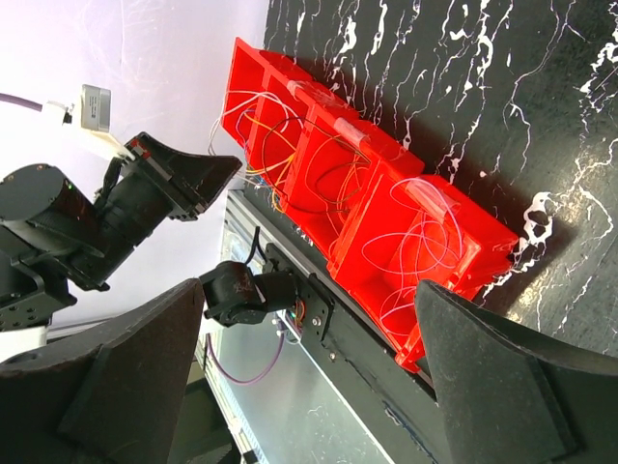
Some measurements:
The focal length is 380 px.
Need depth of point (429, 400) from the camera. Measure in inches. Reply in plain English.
It's roughly 16.2 inches from the lens.
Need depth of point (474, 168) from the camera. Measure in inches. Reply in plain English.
It's roughly 13.7 inches from the lens.
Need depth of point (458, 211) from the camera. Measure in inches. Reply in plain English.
It's roughly 11.0 inches from the lens.
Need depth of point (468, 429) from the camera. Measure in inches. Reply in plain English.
It's roughly 3.9 inches from the lens.
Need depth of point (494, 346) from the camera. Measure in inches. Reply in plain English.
It's roughly 3.3 inches from the lens.
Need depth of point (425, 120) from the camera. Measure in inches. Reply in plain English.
It's roughly 15.2 inches from the lens.
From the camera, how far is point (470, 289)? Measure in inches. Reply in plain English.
Roughly 12.9 inches from the viewpoint.
